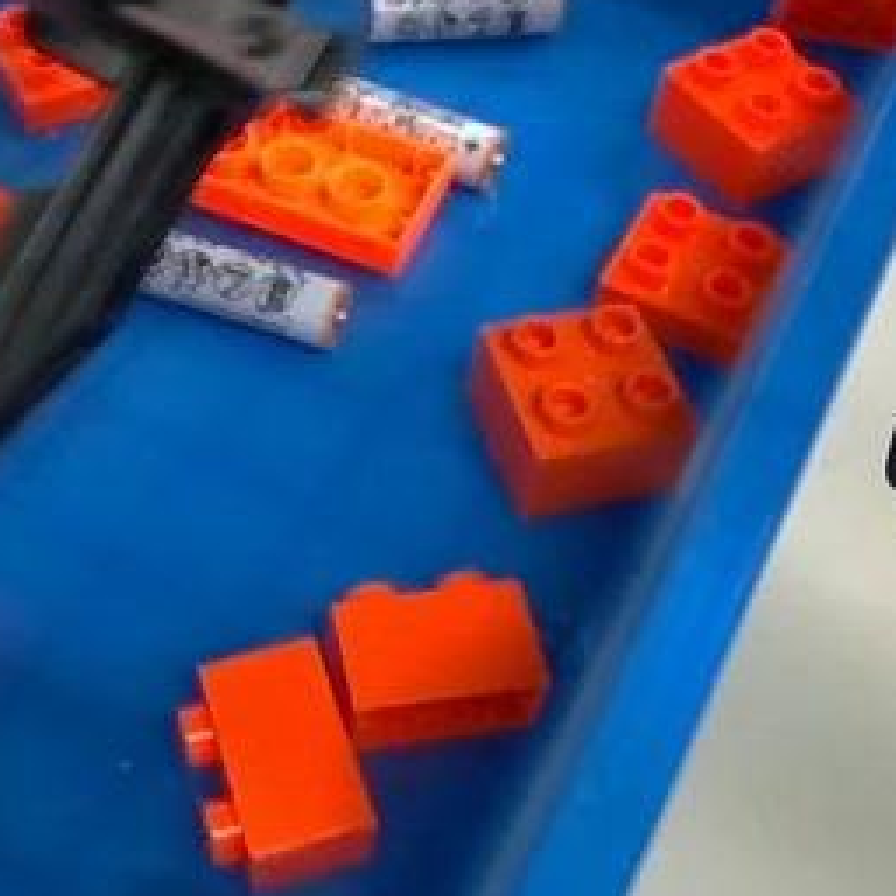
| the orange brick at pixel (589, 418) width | 0.033 m |
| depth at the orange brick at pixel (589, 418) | 0.222 m |
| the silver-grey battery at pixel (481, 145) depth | 0.277 m |
